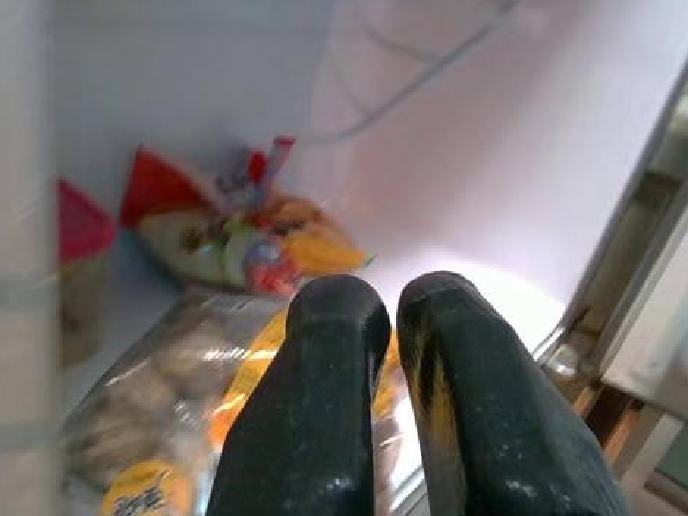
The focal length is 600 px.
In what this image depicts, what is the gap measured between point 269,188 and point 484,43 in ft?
0.585

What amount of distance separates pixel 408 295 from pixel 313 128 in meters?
0.325

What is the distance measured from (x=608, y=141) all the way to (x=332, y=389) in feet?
1.199

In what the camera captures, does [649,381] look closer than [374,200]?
Yes

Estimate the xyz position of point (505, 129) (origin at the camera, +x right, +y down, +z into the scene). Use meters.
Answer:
(0.113, -0.089, 0.414)

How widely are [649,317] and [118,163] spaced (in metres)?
0.339

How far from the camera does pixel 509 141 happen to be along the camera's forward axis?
0.415 metres

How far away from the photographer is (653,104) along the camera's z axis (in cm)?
35.7

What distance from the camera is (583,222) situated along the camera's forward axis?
404 millimetres

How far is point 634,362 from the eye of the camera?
40.0 cm

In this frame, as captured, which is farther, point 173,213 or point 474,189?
point 474,189

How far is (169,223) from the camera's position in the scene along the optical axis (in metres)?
0.333

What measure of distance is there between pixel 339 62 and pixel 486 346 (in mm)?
359

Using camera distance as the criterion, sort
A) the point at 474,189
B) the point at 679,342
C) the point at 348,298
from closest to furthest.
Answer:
the point at 348,298, the point at 679,342, the point at 474,189

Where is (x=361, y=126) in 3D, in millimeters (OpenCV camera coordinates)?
(13, -99, 451)

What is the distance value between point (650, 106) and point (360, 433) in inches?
14.36

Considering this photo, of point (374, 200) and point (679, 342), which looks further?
point (374, 200)

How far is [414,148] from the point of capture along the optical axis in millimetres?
454

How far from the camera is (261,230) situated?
1.118 feet

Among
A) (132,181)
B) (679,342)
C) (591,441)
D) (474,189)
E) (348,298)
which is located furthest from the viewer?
(474,189)

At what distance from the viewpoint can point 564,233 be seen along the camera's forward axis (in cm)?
41.3

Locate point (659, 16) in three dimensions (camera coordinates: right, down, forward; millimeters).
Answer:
(182, -139, 338)

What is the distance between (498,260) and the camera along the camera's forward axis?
0.444m
